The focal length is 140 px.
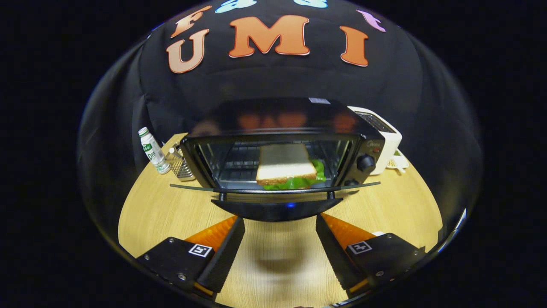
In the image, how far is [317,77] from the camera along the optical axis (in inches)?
19.27

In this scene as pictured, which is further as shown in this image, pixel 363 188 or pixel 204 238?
pixel 363 188

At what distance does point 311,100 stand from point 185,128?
76.9 centimetres

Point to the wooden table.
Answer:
[162, 209]

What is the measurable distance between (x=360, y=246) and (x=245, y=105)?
1.009 ft

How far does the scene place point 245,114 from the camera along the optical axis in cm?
23.0

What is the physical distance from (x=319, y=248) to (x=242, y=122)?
0.954 feet

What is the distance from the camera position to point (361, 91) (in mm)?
513

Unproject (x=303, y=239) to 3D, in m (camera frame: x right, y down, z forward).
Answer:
(0.050, 0.175, 0.225)

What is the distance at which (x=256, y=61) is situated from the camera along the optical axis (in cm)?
44.3

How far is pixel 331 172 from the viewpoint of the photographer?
262 mm

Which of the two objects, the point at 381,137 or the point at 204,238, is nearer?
the point at 204,238

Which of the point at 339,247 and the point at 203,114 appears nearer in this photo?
the point at 339,247

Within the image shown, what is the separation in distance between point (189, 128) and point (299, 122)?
0.777 meters

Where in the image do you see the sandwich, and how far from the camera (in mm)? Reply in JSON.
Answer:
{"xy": [287, 167], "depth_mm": 206}

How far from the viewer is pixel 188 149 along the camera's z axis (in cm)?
18.4

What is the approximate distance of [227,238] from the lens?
9.2 centimetres

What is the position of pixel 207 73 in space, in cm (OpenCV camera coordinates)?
(-33.1, -46.4, 47.2)

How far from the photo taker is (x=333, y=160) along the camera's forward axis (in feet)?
0.827
